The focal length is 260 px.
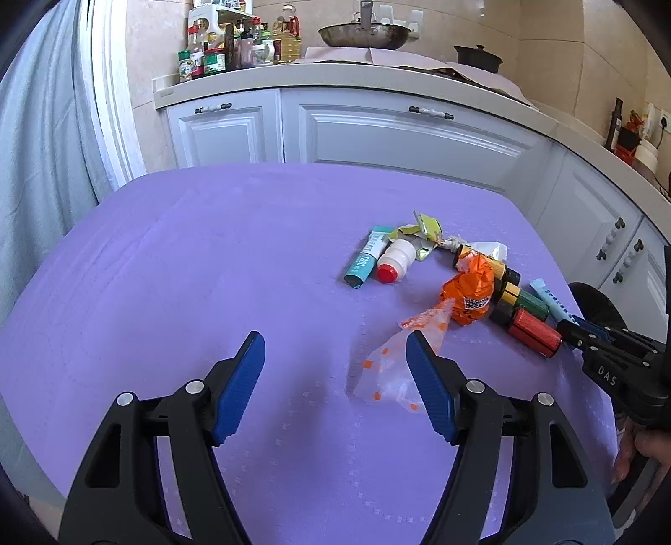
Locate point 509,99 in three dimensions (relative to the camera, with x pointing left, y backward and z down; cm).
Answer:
(-44.6, -44.3, -44.6)

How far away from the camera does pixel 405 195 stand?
336 mm

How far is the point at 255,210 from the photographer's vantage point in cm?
29.6

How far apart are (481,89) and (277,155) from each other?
58.7cm

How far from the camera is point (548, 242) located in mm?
574

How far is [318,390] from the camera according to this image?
0.496 ft

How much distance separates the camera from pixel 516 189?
0.640 m

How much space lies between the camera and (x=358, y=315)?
0.637 feet

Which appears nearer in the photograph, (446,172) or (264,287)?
(264,287)

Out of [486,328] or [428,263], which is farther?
[428,263]

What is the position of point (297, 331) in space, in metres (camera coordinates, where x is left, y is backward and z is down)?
(0.028, -0.182, 0.043)

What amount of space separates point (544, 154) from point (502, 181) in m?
0.179

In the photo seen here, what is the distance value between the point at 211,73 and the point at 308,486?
2.900ft

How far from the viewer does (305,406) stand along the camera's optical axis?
0.143m

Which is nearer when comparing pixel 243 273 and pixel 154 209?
pixel 243 273

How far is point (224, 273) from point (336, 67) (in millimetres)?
558

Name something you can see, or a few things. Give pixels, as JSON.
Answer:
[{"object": "clear orange-dotted wrapper", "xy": [390, 365]}]

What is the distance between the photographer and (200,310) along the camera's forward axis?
0.190m
